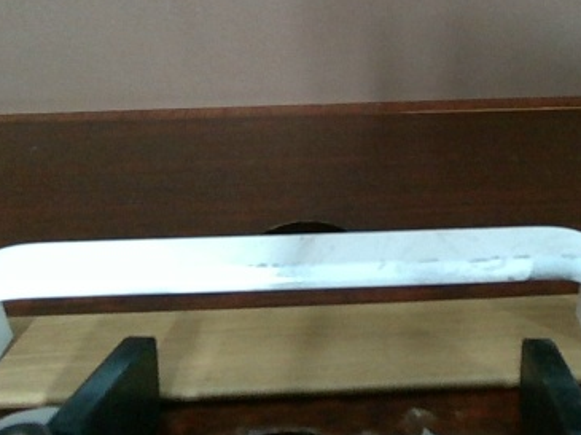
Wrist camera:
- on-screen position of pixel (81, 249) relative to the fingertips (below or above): above
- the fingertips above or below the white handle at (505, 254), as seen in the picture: below
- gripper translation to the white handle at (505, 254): right 0.04 meters, then up 0.04 meters, then back 0.02 meters
